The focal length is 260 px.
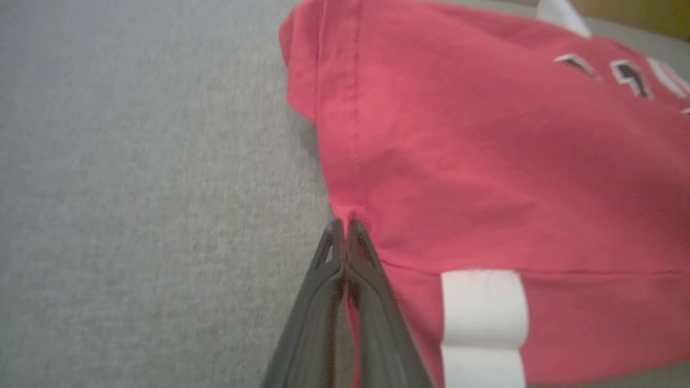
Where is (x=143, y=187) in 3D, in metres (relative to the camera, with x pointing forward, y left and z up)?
(0.115, 0.090, 0.008)

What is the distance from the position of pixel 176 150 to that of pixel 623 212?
0.661 feet

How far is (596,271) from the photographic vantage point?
98 millimetres

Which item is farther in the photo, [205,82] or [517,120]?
[205,82]

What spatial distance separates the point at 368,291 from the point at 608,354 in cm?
10.2

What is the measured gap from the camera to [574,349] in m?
0.093

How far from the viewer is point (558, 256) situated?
0.100 m

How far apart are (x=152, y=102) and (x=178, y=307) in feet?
0.371

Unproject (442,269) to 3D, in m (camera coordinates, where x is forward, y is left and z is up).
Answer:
(0.102, -0.038, -0.025)

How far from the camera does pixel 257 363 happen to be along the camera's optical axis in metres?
0.091

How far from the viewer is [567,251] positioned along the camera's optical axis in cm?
10.0

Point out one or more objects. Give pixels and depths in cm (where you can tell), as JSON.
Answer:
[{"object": "white label", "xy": [482, 318]}, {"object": "red hem", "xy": [345, 213], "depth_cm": 10.8}]

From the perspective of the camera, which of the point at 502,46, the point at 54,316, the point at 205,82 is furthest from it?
the point at 205,82

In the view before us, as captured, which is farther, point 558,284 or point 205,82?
point 205,82

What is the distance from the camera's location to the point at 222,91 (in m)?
0.148

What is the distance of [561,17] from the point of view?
0.573ft

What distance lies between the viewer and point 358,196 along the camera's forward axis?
111 mm

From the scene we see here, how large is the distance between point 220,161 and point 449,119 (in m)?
0.106
